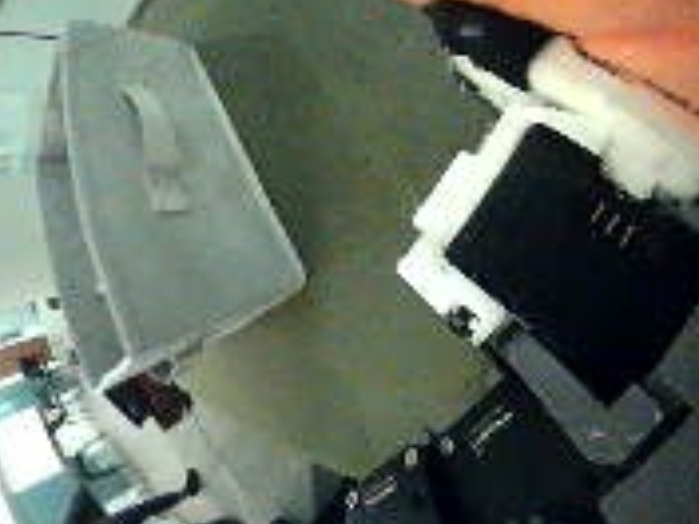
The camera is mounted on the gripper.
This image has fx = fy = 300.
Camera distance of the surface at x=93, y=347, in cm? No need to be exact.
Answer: The depth is 27 cm.
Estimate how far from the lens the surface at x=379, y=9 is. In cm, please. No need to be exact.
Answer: Depth: 20 cm.
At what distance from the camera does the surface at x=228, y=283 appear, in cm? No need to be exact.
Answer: Looks like 20 cm.
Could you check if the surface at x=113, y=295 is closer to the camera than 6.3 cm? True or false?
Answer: False
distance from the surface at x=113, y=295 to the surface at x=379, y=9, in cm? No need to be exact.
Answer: Straight line: 28 cm.
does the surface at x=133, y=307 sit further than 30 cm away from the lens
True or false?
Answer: False
